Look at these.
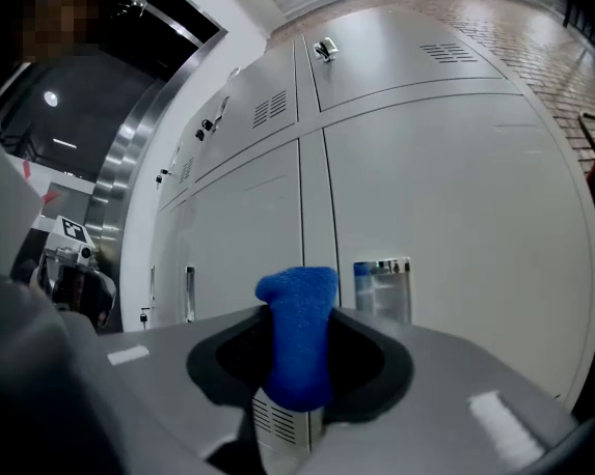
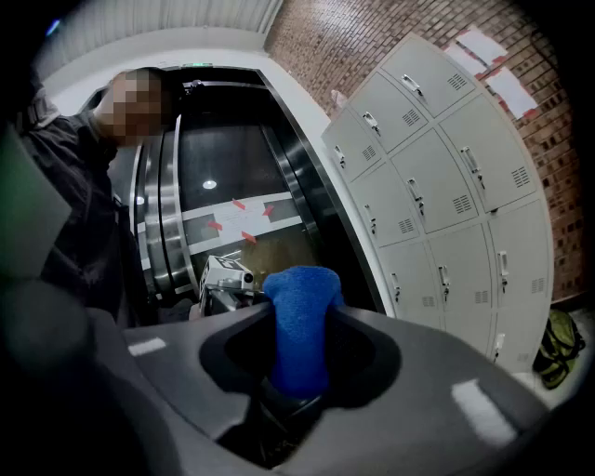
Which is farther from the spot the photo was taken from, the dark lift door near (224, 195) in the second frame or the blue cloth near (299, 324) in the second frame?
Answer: The dark lift door.
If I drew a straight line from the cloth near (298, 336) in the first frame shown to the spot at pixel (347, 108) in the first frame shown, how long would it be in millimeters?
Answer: 200 millimetres.
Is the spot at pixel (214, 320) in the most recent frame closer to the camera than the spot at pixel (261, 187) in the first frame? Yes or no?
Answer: Yes.
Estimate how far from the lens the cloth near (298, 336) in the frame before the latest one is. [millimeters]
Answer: 81 millimetres.
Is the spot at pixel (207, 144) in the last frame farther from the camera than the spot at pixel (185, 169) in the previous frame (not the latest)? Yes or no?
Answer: Yes.
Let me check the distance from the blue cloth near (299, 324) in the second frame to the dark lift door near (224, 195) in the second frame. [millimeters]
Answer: 878 millimetres.
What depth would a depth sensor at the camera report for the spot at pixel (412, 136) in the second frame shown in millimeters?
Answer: 448 millimetres.
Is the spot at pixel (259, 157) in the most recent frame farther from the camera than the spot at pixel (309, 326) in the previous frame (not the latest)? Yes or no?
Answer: Yes.
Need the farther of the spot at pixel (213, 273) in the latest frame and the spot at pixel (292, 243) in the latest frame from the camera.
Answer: The spot at pixel (292, 243) in the latest frame.
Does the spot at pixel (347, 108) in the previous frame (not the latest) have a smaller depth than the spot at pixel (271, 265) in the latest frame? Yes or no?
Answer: Yes.
